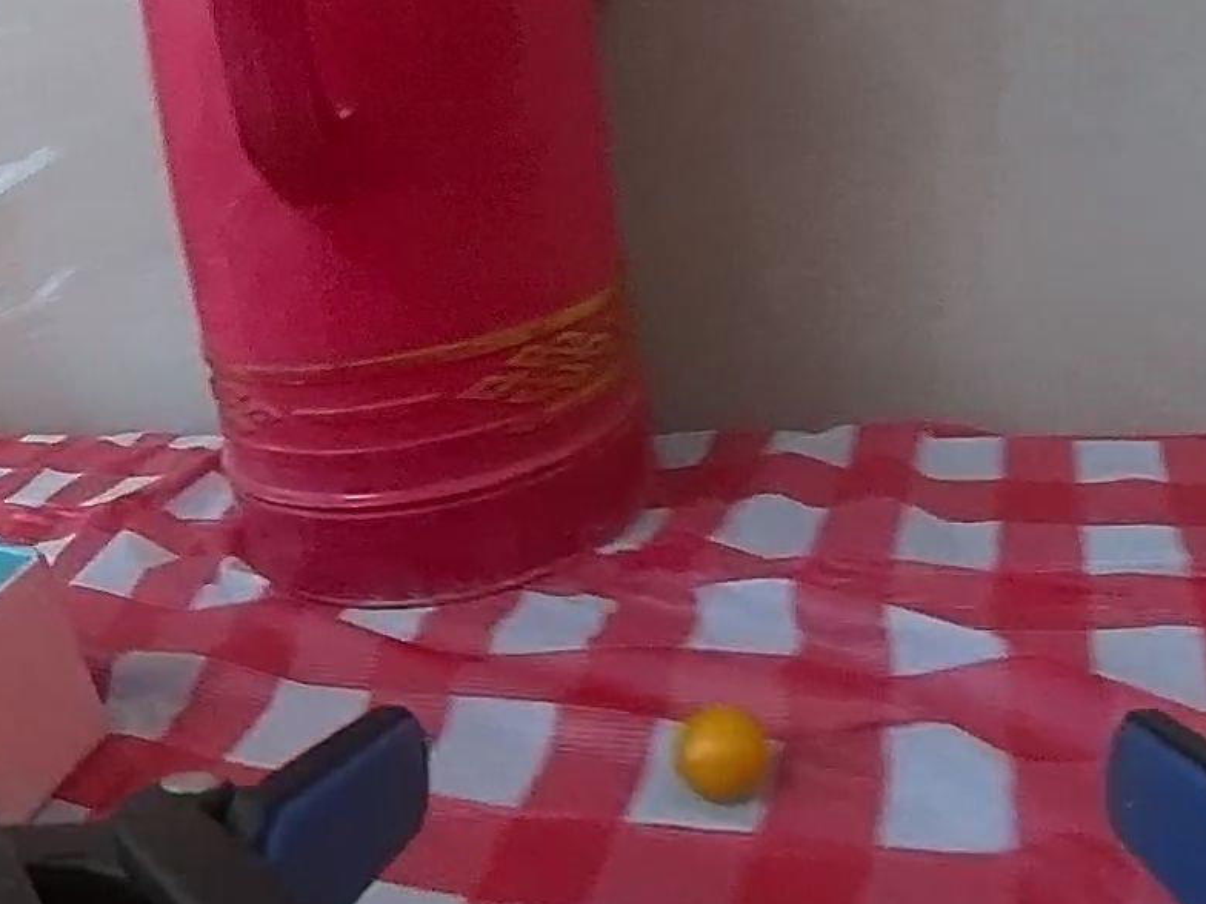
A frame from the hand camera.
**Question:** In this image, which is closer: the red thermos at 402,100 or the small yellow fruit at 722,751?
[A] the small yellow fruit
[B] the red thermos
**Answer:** [A]

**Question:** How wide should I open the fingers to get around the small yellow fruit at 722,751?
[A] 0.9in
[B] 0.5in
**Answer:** [A]

